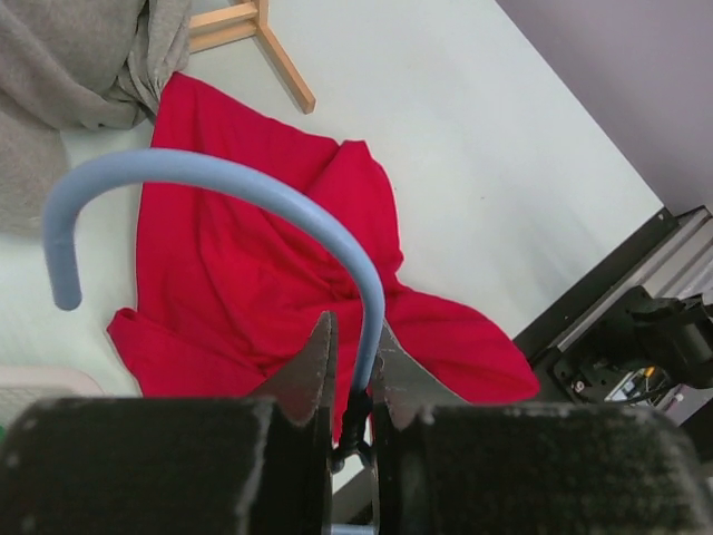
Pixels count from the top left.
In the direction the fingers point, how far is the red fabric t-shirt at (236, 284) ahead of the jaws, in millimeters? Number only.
199
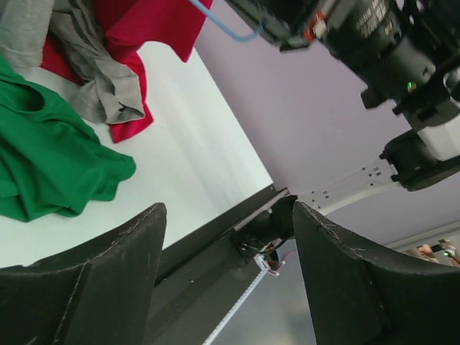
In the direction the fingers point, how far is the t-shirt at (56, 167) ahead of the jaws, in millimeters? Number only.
141
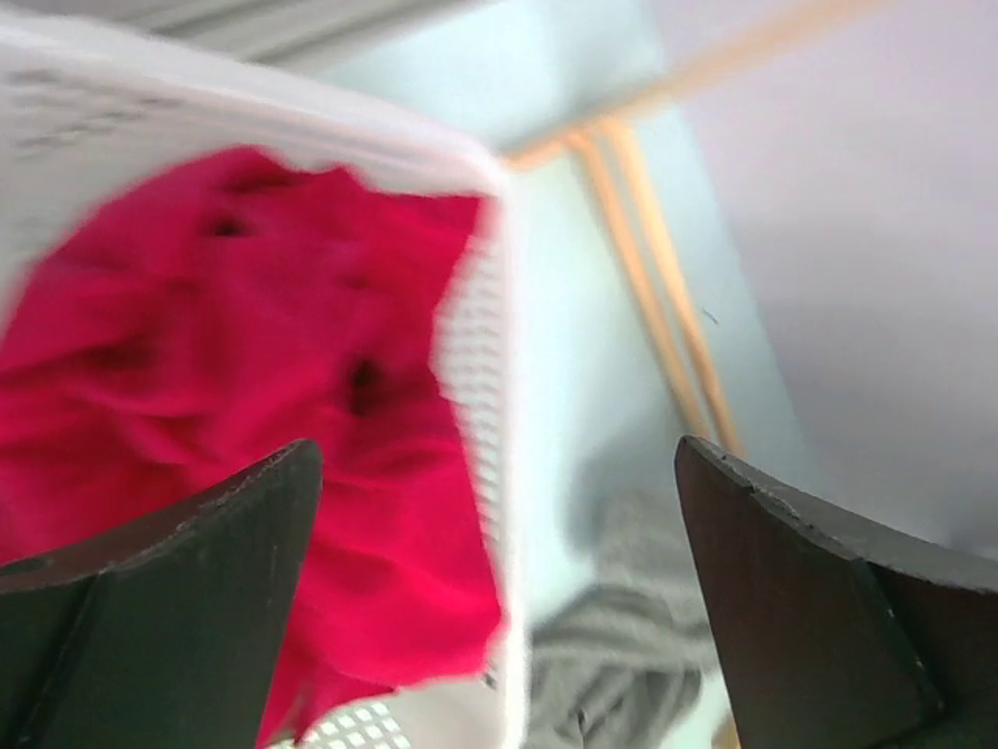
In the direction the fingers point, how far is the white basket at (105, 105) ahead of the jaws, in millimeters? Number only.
163
